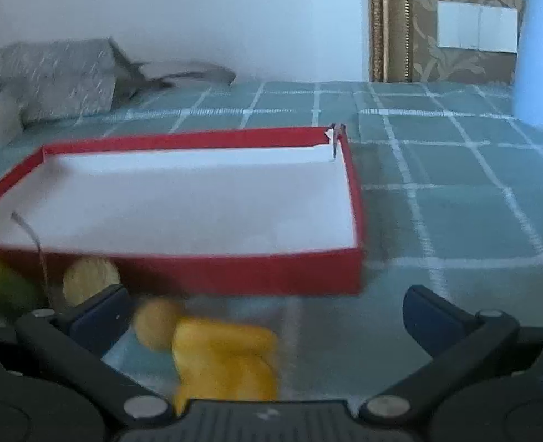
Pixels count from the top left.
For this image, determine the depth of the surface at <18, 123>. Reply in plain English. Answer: The surface at <18, 123> has a depth from the camera of 553 millimetres.
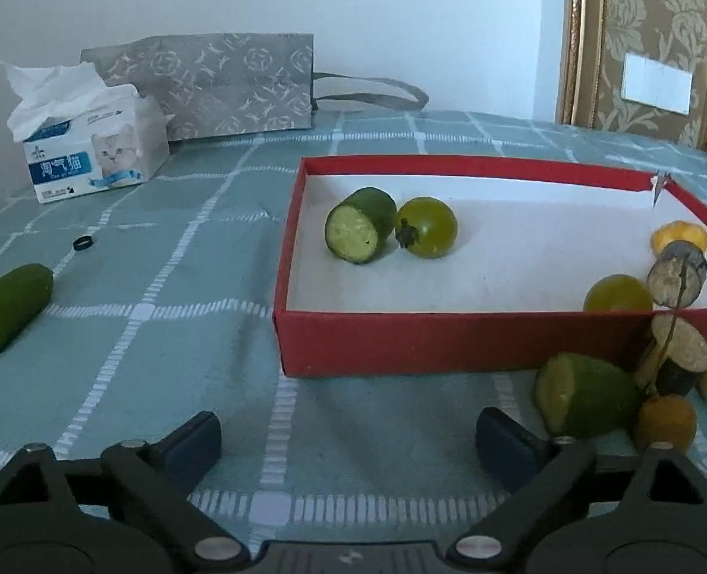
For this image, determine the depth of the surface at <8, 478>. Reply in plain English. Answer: The surface at <8, 478> has a depth from the camera of 66 millimetres.
